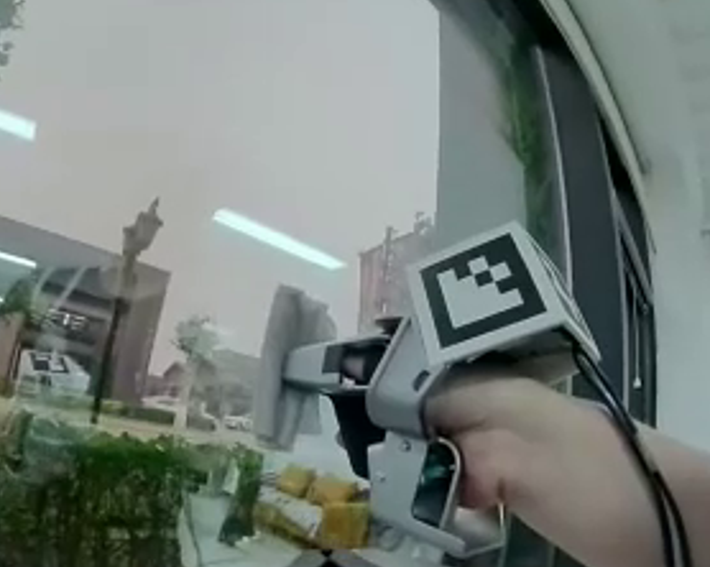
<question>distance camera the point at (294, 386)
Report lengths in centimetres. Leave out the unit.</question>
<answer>25</answer>
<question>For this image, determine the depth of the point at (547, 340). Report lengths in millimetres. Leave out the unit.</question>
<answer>169</answer>
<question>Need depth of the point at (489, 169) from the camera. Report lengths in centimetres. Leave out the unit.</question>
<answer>107</answer>
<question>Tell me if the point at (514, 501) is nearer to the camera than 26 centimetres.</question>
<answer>yes</answer>
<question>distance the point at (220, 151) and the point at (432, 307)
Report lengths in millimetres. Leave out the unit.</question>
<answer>507</answer>
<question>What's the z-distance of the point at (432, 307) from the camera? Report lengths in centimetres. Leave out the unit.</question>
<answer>19</answer>
